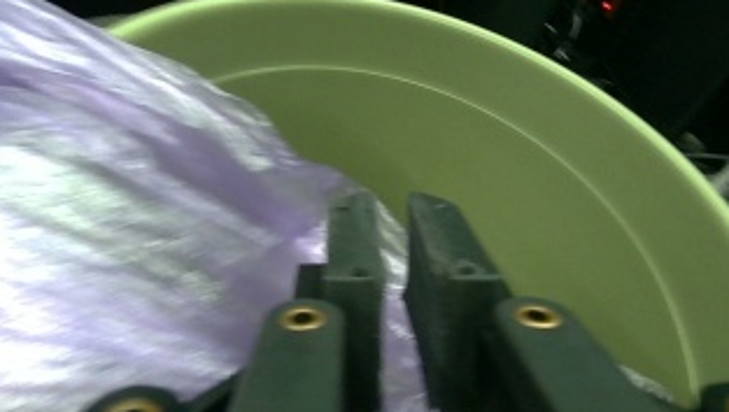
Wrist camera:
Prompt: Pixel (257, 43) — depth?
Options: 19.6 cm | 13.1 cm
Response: 19.6 cm

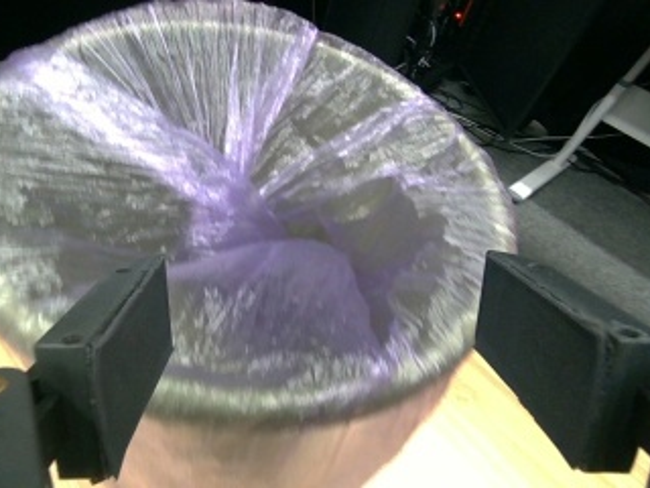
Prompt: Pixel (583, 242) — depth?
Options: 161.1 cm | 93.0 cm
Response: 161.1 cm

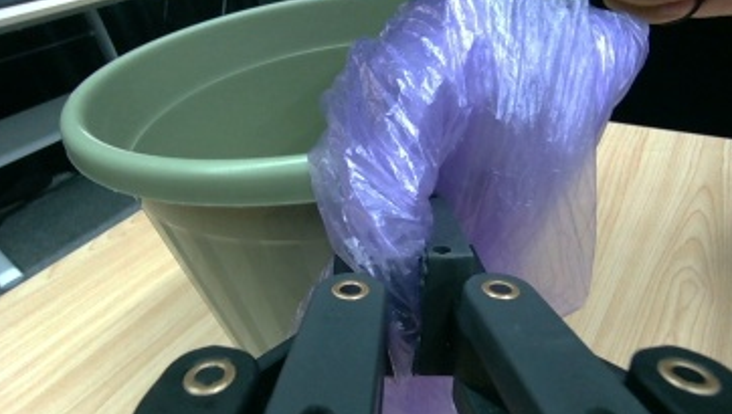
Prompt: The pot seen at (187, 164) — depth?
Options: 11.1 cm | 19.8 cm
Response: 11.1 cm

